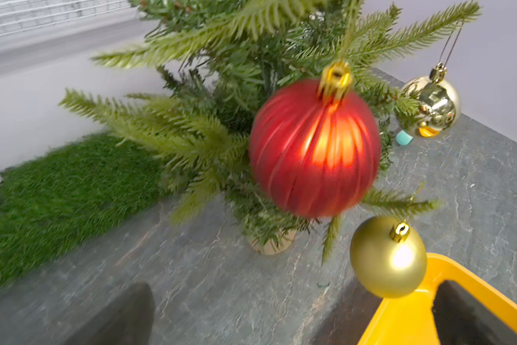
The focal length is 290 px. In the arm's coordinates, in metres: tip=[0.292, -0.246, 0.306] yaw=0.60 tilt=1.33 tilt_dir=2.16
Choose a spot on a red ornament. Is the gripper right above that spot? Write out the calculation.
Red ornament: at (315, 148)
Spot straight below the gripper: below the picture
Error right in the picture ≈ 0.007 m
Error up in the picture ≈ 0.028 m
Picture right, in the arm's axes = (cos(yaw), sin(yaw)) = (cos(0.60), sin(0.60)) = (0.825, 0.565)
Picture up, in the arm's axes = (-sin(yaw), cos(yaw)) = (-0.565, 0.825)
Move = error right × picture right + error up × picture up = 0.007 × (0.825, 0.565) + 0.028 × (-0.565, 0.825) = (-0.010, 0.027) m
Target = tip + move = (0.292, -0.246) + (-0.010, 0.027) = (0.282, -0.219) m
Length of the move = √((-0.010)² + 0.027²) = 0.029 m
Lined up (within 0.02 m)? 0.029 ≥ 0.02, so no
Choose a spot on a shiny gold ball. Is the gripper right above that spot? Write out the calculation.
Shiny gold ball: at (389, 256)
Spot straight below the gripper: below the picture
Error right in the picture ≈ 0.072 m
Error up in the picture ≈ 0.057 m
Picture right, in the arm's axes = (cos(yaw), sin(yaw)) = (cos(0.60), sin(0.60)) = (0.825, 0.565)
Picture up, in the arm's axes = (-sin(yaw), cos(yaw)) = (-0.565, 0.825)
Move = error right × picture right + error up × picture up = 0.072 × (0.825, 0.565) + 0.057 × (-0.565, 0.825) = (0.027, 0.088) m
Target = tip + move = (0.292, -0.246) + (0.027, 0.088) = (0.319, -0.158) m
Length of the move = √(0.027² + 0.088²) = 0.092 m
Lined up (within 0.02 m)? 0.092 ≥ 0.02, so no
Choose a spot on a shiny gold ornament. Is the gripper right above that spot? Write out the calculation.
Shiny gold ornament: at (437, 95)
Spot straight below the gripper: below the picture
Error right in the picture ≈ 0.140 m
Error up in the picture ≈ 0.183 m
Picture right, in the arm's axes = (cos(yaw), sin(yaw)) = (cos(0.60), sin(0.60)) = (0.825, 0.565)
Picture up, in the arm's axes = (-sin(yaw), cos(yaw)) = (-0.565, 0.825)
Move = error right × picture right + error up × picture up = 0.140 × (0.825, 0.565) + 0.183 × (-0.565, 0.825) = (0.012, 0.230) m
Target = tip + move = (0.292, -0.246) + (0.012, 0.230) = (0.304, -0.016) m
Length of the move = √(0.012² + 0.230²) = 0.230 m
Lined up (within 0.02 m)? 0.230 ≥ 0.02, so no
